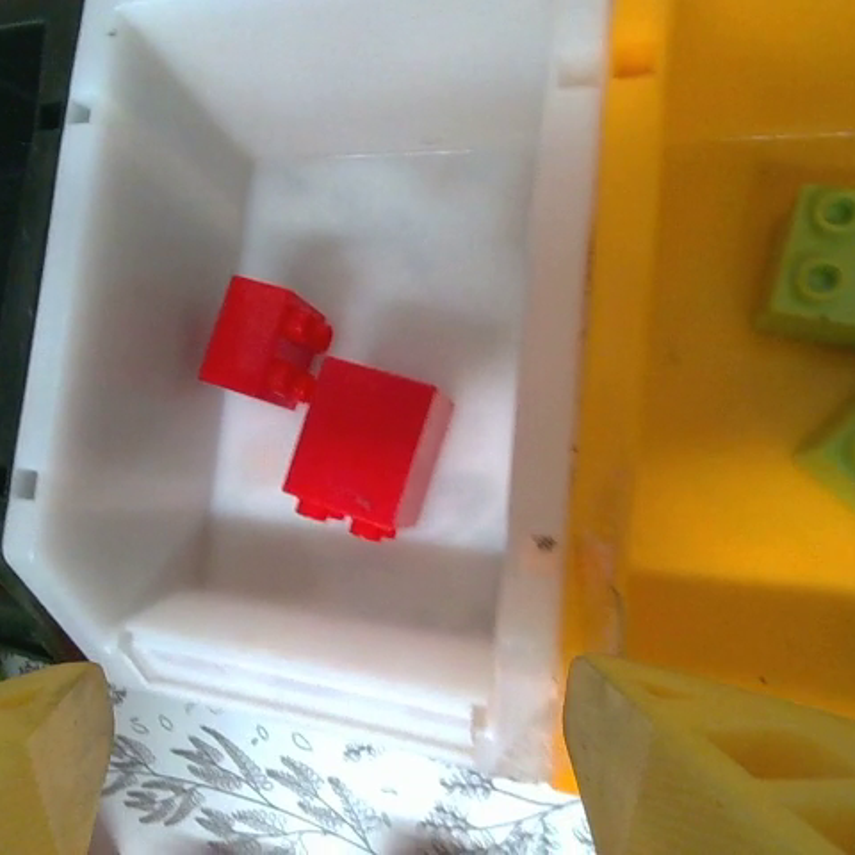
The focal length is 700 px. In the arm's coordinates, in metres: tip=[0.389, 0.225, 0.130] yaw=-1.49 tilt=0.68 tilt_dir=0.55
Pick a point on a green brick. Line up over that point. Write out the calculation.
Green brick: pixel (832, 285)
Spot straight below the gripper: (467, 609)
Error right in the image ≈ 0.090 m
Error up in the image ≈ 0.076 m
Image right, in the arm's axes = (cos(yaw), sin(yaw)) = (cos(-1.49), sin(-1.49)) = (0.081, -0.997)
Image up, in the arm's axes = (-sin(yaw), cos(yaw)) = (0.997, 0.081)
Move = error right * image right + error up * image up = 0.090 * (0.081, -0.997) + 0.076 * (0.997, 0.081) = (0.083, -0.084) m
New position = tip + move = (0.389, 0.225) + (0.083, -0.084) = (0.472, 0.141) m
Length of the move = sqrt(0.083^2 + (-0.084)^2) = 0.118 m
Already lined up (within 0.02 m)? 0.118 >= 0.02, so no
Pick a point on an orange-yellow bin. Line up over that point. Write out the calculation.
Orange-yellow bin: pixel (722, 569)
Spot straight below the gripper: (467, 609)
Error right in the image ≈ 0.065 m
Error up in the image ≈ 0.011 m
Image right, in the arm's axes = (cos(yaw), sin(yaw)) = (cos(-1.49), sin(-1.49)) = (0.081, -0.997)
Image up, in the arm's axes = (-sin(yaw), cos(yaw)) = (0.997, 0.081)
Move = error right * image right + error up * image up = 0.065 * (0.081, -0.997) + 0.011 * (0.997, 0.081) = (0.016, -0.064) m
New position = tip + move = (0.389, 0.225) + (0.016, -0.064) = (0.405, 0.161) m
Length of the move = sqrt(0.016^2 + (-0.064)^2) = 0.066 m
Already lined up (within 0.02 m)? 0.066 >= 0.02, so no
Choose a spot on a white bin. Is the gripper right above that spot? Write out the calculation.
White bin: pixel (385, 159)
Spot straight below the gripper: (467, 609)
Error right in the image ≈ -0.019 m
Error up in the image ≈ 0.137 m
Image right, in the arm's axes = (cos(yaw), sin(yaw)) = (cos(-1.49), sin(-1.49)) = (0.081, -0.997)
Image up, in the arm's axes = (-sin(yaw), cos(yaw)) = (0.997, 0.081)
Move = error right * image right + error up * image up = -0.019 * (0.081, -0.997) + 0.137 * (0.997, 0.081) = (0.135, 0.030) m
New position = tip + move = (0.389, 0.225) + (0.135, 0.030) = (0.524, 0.255) m
Length of the move = sqrt(0.135^2 + 0.030^2) = 0.138 m
Lined up (within 0.02 m)? 0.138 >= 0.02, so no
